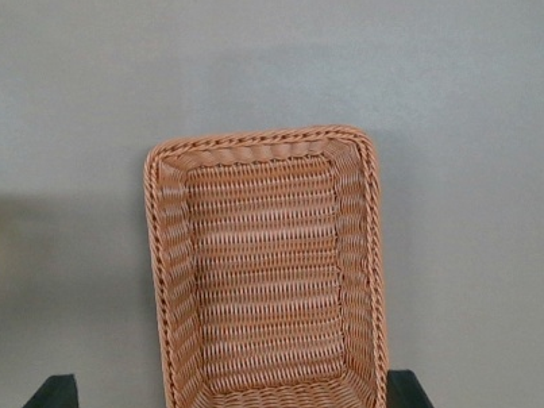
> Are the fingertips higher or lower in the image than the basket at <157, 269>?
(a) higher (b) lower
b
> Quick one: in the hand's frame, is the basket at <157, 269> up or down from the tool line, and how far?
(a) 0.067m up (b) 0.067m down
b
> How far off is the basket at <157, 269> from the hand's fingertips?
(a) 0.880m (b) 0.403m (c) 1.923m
b
